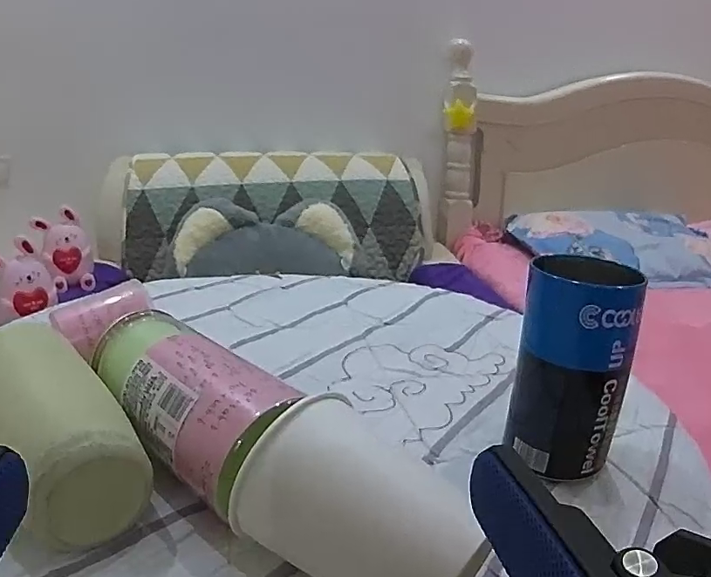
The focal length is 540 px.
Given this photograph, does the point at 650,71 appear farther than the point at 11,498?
Yes

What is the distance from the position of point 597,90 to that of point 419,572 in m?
1.481

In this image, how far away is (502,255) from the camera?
1239mm

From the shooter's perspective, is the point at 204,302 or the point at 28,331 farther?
the point at 204,302

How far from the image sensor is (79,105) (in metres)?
1.172

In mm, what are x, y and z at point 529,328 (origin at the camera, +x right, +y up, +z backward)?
(90, -20, -266)

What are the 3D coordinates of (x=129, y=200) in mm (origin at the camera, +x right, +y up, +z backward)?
(-489, 196, -1093)

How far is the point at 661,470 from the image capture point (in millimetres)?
266

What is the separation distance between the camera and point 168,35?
115.9 centimetres

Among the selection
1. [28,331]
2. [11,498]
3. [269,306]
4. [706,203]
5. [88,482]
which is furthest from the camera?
[706,203]

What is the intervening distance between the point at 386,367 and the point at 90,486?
0.239m

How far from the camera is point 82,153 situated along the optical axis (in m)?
1.212

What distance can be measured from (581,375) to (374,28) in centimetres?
120.1

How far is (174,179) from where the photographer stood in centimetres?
112.6

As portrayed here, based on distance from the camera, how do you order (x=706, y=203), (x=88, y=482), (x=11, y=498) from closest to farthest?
1. (x=11, y=498)
2. (x=88, y=482)
3. (x=706, y=203)

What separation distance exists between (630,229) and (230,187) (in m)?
1.014

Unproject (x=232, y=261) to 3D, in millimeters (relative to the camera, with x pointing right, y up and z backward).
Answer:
(-232, 53, -1002)

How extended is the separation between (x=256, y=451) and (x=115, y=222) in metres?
1.048

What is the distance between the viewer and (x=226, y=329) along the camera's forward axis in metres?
0.433

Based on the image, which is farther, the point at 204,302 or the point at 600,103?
the point at 600,103

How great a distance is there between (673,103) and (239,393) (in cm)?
167.7

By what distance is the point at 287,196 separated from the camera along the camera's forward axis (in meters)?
1.145

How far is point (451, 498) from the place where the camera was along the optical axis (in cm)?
17.7
